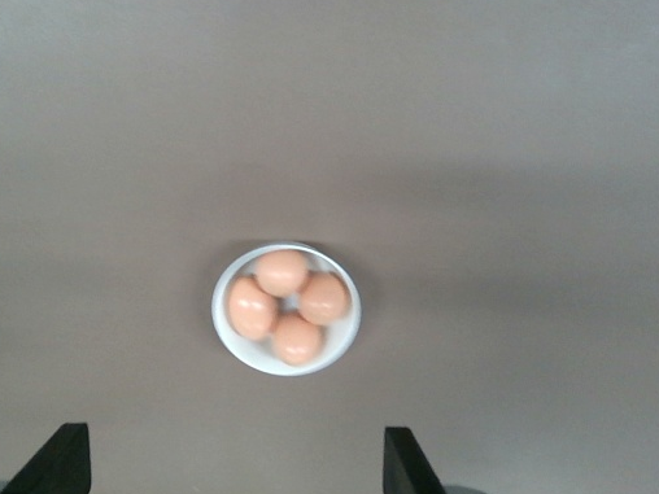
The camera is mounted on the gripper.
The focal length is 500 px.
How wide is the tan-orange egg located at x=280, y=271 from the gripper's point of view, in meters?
0.041 meters

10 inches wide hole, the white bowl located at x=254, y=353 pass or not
yes

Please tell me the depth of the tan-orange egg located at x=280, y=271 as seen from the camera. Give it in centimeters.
39.4 centimeters

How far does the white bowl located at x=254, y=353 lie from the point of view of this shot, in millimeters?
442 millimeters

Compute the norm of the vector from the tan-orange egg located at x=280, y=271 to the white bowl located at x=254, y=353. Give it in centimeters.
9.0 centimeters

